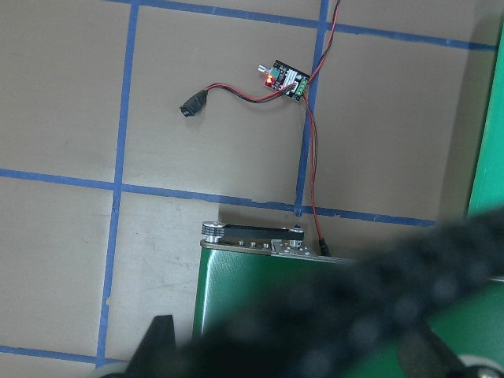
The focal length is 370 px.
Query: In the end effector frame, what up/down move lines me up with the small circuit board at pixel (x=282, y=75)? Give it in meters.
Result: up: 0.168
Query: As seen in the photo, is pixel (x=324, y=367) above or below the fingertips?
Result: below
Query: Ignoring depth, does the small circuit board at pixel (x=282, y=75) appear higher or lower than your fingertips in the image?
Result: higher
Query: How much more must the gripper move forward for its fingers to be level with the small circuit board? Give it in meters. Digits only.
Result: 0.323
